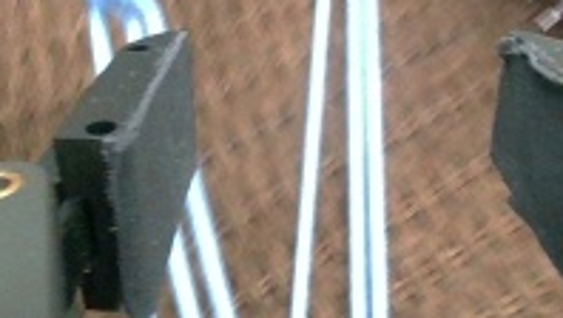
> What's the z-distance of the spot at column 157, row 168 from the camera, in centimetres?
About 9.3 cm
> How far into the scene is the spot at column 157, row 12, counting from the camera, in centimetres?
About 25.9 cm
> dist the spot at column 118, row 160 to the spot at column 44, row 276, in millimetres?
About 20 mm
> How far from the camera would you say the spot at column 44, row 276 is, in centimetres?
About 6.3 cm
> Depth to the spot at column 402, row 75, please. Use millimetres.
About 255 mm
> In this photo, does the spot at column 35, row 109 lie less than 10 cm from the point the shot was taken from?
Nope
